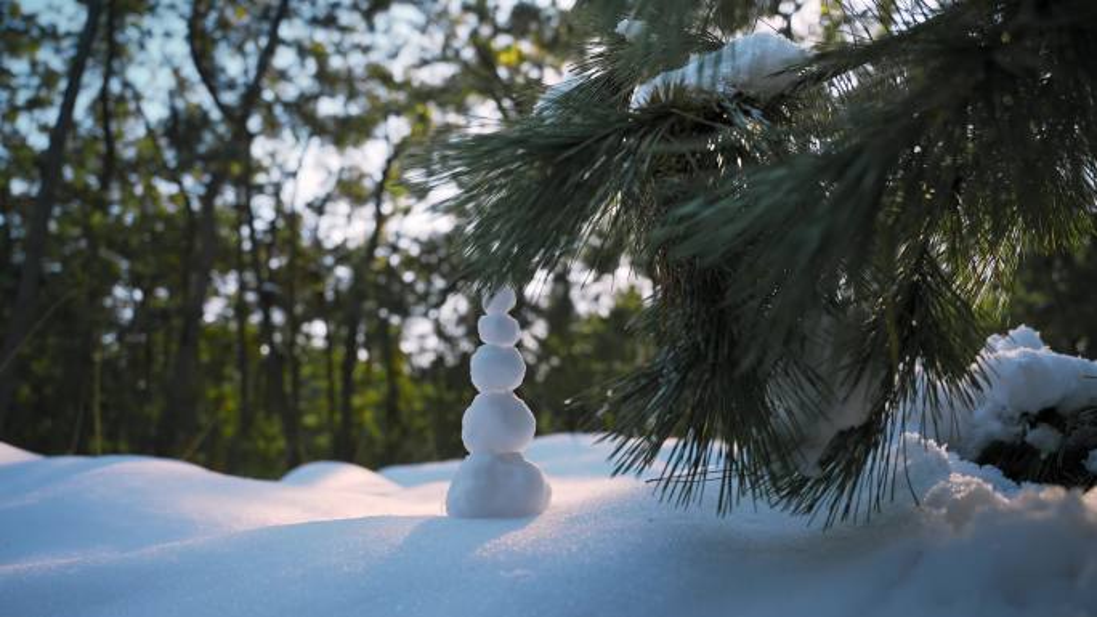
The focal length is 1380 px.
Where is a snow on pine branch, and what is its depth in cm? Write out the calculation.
Position in the image: (730, 69)
Endpoints: (632, 93), (807, 53)
Span in the image = sqrt((807 - 632)^2 + (93 - 53)^2) = 180 px
True span: about 17.7 cm
Depth = focal length * true span / span in the image = 1380 * 17.7 / 180 = 135.7 cm
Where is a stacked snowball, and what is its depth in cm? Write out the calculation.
Position in the image: (497, 427)
Endpoints: (496, 516), (501, 290)
Span in the image = sqrt((501 - 496)^2 + (516 - 290)^2) = 226 px
True span: about 26.8 cm
Depth = focal length * true span / span in the image = 1380 * 26.8 / 226 = 163.6 cm
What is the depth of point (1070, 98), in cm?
122.0
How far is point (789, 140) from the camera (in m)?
1.30
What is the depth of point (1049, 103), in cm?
121.3
